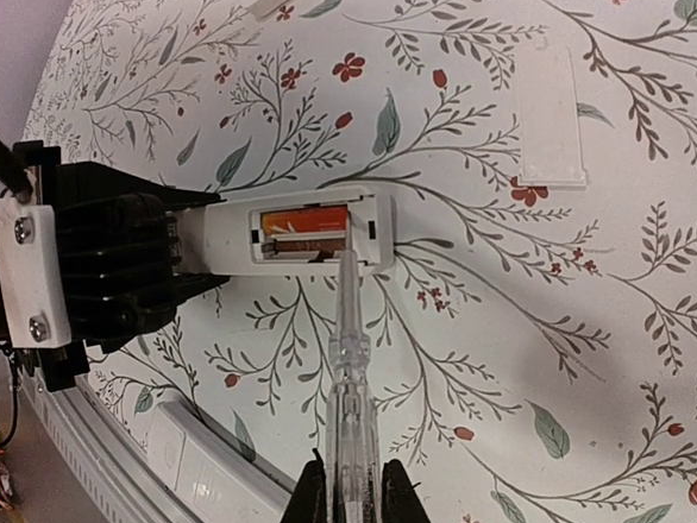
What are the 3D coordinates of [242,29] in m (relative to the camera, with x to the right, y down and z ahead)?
(-0.068, -0.149, 0.225)

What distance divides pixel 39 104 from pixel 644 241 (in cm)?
65.9

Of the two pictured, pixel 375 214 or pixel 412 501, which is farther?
pixel 375 214

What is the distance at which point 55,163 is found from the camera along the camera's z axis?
132 millimetres

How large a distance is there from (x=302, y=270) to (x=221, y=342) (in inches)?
3.11

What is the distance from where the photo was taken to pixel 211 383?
0.711ft

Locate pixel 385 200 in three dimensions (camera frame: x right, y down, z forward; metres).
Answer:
(0.015, -0.024, 0.158)

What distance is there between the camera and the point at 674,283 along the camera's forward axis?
0.375 ft

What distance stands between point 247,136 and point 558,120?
157 millimetres

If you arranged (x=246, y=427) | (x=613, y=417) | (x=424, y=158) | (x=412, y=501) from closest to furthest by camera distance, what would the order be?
(x=412, y=501)
(x=613, y=417)
(x=424, y=158)
(x=246, y=427)

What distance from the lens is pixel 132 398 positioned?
0.846ft

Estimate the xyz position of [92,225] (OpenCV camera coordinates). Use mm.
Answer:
(-58, -8, 79)

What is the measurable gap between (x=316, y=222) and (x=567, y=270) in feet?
0.328

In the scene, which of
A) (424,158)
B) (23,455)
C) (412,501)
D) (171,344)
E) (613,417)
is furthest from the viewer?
(23,455)

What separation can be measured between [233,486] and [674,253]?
8.89 inches

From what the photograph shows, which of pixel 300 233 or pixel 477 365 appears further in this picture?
pixel 300 233

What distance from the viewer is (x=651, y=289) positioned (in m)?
0.119

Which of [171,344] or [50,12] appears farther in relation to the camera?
[50,12]

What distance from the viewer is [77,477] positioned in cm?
31.0

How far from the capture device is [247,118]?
0.214 m

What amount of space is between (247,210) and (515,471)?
0.159 metres

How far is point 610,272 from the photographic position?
0.416 ft

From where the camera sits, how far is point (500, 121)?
15.0 cm
